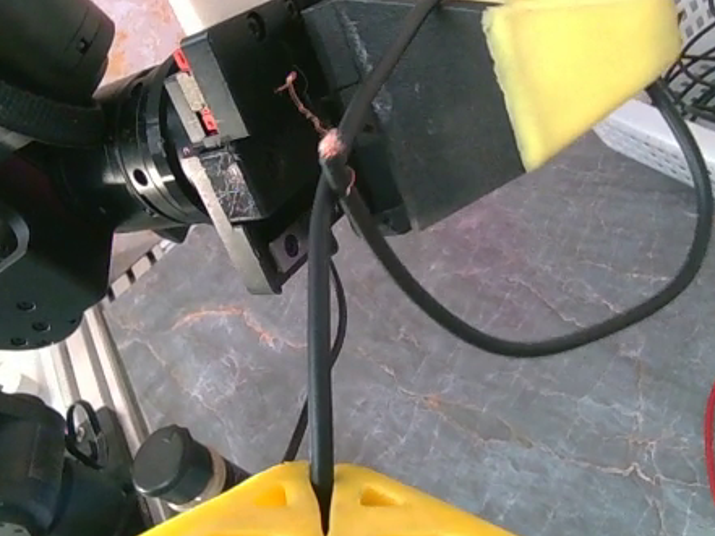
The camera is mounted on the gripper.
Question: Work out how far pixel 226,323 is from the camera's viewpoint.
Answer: 539 mm

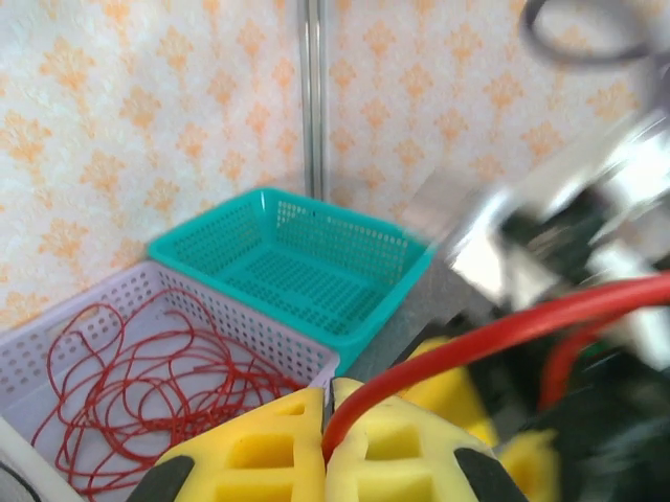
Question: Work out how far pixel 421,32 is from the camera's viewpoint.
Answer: 639 mm

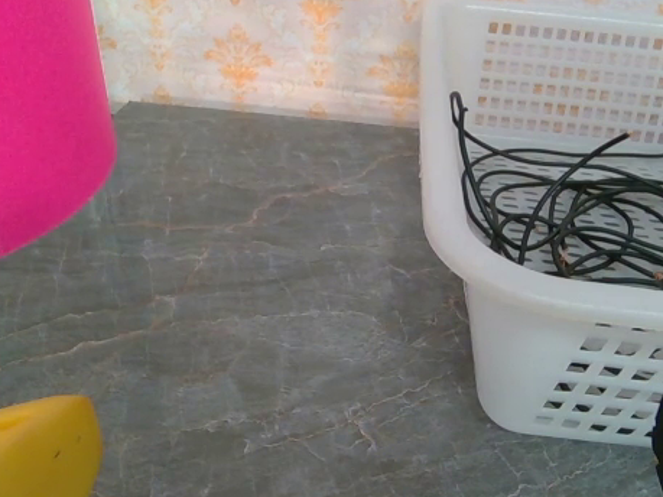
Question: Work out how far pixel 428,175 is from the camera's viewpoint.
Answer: 187 mm

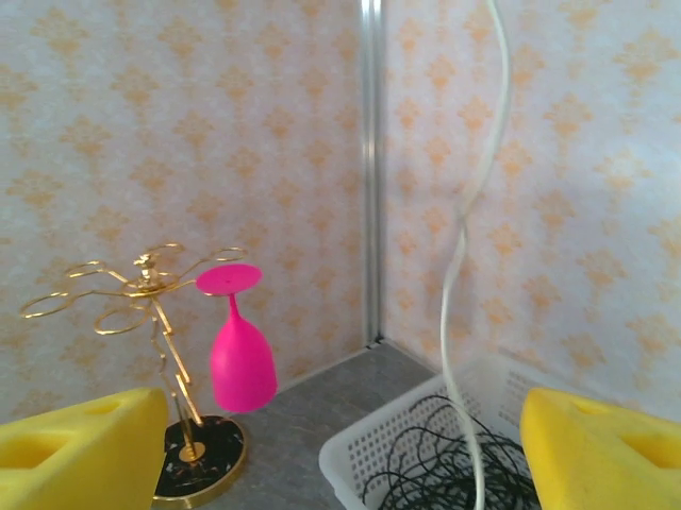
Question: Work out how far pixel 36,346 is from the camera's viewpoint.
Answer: 579 mm

